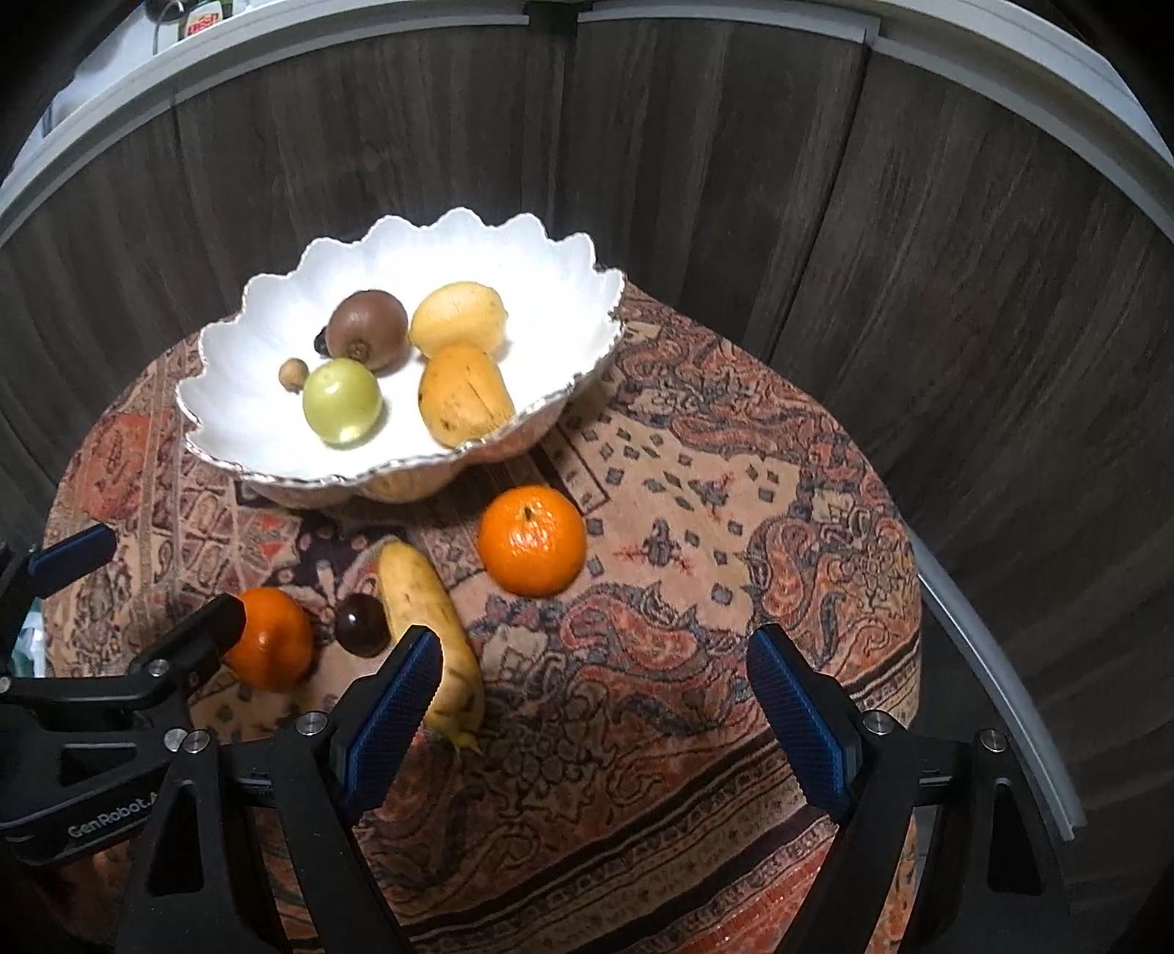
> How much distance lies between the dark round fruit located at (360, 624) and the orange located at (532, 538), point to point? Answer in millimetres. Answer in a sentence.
The distance from the dark round fruit located at (360, 624) to the orange located at (532, 538) is 83 mm.
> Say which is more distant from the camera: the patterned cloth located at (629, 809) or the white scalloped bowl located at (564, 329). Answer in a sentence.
Of the patterned cloth located at (629, 809) and the white scalloped bowl located at (564, 329), the one farther from the camera is the white scalloped bowl.
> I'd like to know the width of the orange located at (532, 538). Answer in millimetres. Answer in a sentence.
From the image, the width of the orange located at (532, 538) is estimated at 46 mm.
